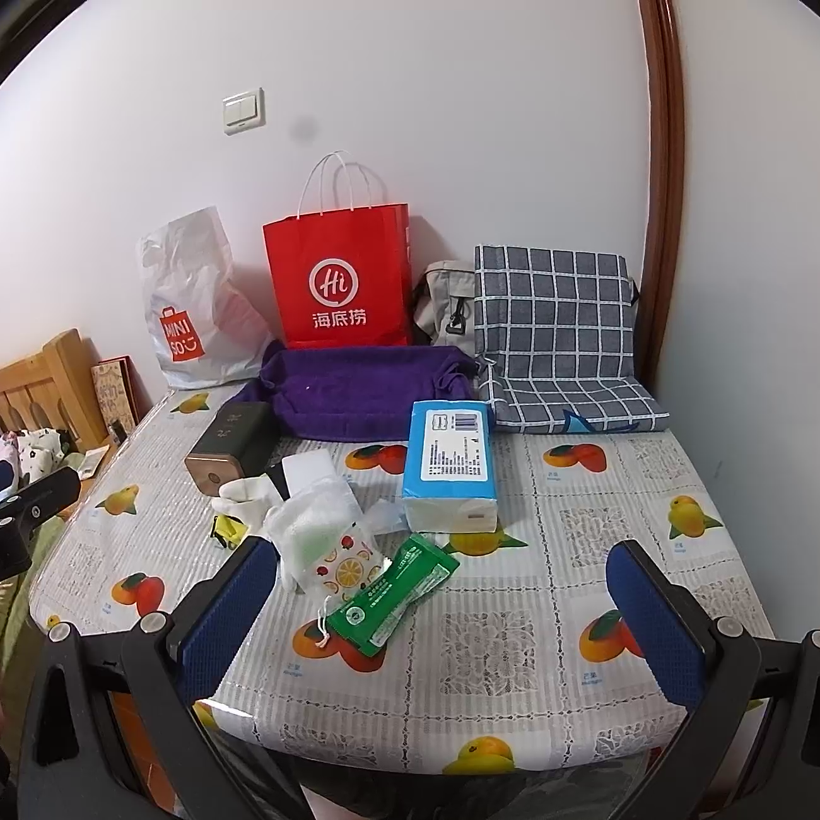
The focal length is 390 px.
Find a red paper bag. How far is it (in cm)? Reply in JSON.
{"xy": [340, 266], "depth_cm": 57.4}
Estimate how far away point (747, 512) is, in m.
0.454
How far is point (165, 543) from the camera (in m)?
0.358
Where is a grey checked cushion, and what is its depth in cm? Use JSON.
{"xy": [551, 314], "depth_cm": 56.8}
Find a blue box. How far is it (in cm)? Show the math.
Position in the image: (450, 491)
Edge pixels: (405, 466), (492, 466)
Size in the image = 492 - 405 = 87 px
Real size ≈ 8.6 cm
Depth = focal length · real size / size in the image = 390 · 8.6 / 87 = 38.6 cm
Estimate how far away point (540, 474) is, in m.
0.445
